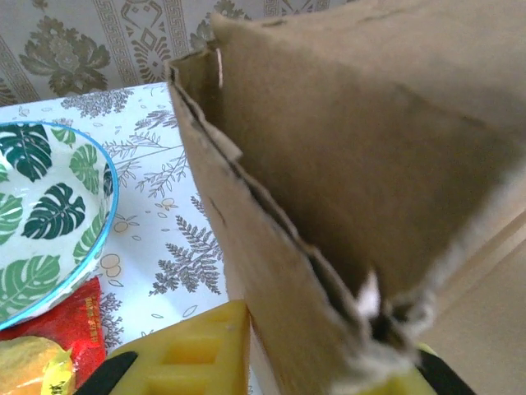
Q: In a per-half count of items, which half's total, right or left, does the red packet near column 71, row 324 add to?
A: left
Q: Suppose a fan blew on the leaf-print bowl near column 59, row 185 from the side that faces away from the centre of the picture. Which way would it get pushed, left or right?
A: right
